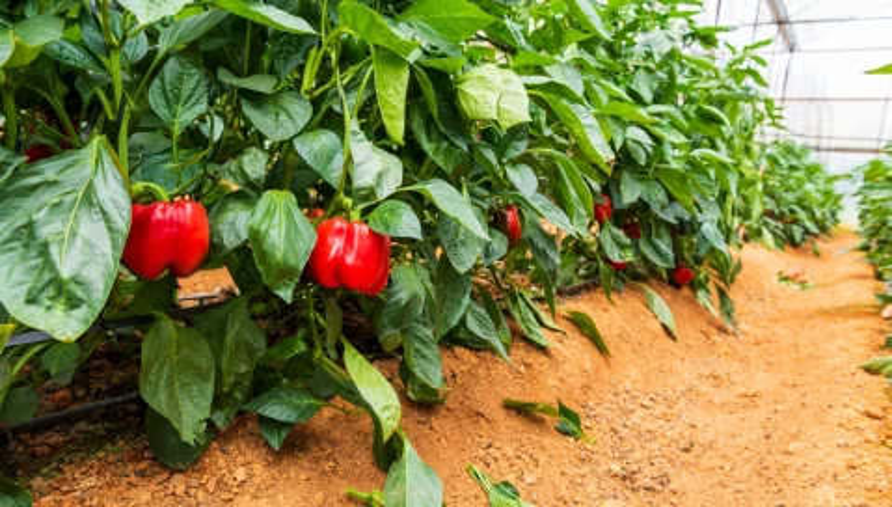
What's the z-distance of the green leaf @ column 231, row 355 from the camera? about 92.1 cm
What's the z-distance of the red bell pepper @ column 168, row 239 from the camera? about 80.9 cm
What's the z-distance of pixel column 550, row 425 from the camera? about 131.1 cm
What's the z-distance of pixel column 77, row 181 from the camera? about 73.8 cm
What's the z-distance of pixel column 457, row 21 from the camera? about 88.9 cm
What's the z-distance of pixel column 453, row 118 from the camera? about 100.1 cm
